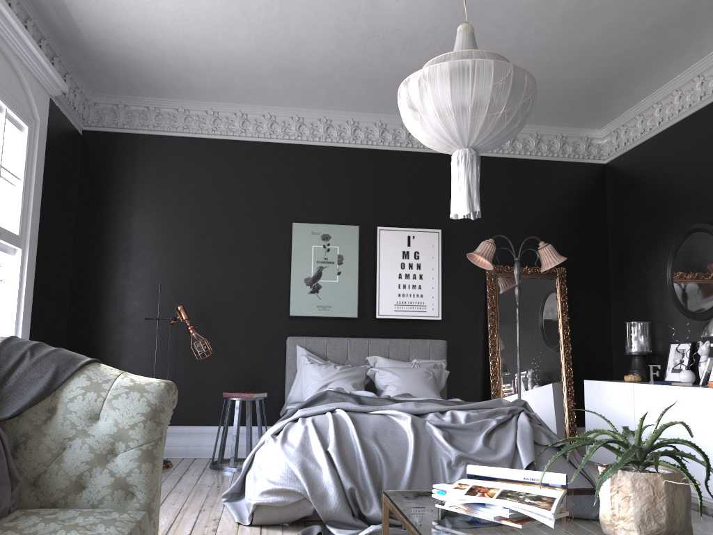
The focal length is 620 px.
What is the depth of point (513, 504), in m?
1.950
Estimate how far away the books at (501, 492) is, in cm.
191.0
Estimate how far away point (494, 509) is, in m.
1.964
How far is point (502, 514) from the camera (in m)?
1.922
